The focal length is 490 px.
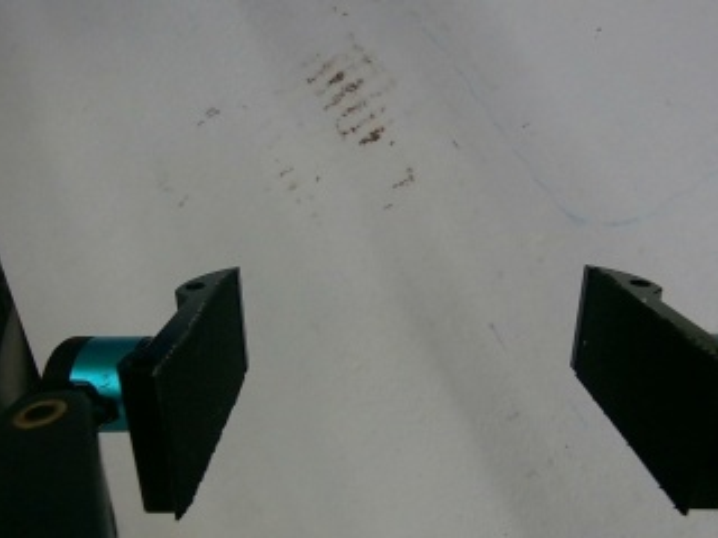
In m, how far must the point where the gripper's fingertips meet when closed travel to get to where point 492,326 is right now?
0.15

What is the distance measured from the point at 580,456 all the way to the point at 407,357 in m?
0.09

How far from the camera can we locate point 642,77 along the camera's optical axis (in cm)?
26.6

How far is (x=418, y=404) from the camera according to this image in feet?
0.81

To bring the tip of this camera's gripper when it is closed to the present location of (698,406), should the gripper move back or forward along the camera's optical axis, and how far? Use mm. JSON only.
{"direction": "back", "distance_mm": 43}

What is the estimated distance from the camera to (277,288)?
273 millimetres

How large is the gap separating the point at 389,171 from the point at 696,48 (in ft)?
0.59

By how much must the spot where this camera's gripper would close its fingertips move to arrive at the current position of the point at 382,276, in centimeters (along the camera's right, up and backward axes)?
(0.4, 0.2, -15.3)

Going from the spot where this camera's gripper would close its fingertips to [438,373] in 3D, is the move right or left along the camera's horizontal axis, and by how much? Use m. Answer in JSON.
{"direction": "right", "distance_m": 0.032}

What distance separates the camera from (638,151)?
0.847ft

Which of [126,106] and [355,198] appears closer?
[355,198]

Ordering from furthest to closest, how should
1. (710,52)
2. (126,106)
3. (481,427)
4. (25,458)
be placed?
(126,106)
(710,52)
(481,427)
(25,458)

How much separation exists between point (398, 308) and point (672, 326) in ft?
0.62

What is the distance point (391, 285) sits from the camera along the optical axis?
10.37 inches

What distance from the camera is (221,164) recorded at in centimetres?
29.5

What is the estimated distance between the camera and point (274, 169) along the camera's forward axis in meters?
0.29

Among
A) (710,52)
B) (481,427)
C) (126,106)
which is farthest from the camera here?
(126,106)

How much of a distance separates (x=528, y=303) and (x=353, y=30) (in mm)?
195

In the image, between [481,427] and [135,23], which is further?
[135,23]

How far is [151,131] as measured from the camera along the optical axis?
308mm

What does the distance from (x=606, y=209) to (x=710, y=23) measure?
122 mm

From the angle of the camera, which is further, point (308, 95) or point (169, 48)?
point (169, 48)

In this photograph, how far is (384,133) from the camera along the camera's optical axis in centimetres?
28.2

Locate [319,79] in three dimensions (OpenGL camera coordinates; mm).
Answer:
(-24, 115, -296)

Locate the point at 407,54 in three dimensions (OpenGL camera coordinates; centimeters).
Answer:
(2.9, 12.8, -29.0)

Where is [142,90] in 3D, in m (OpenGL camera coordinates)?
(-0.141, 0.116, -0.316)

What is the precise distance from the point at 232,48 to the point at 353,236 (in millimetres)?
151
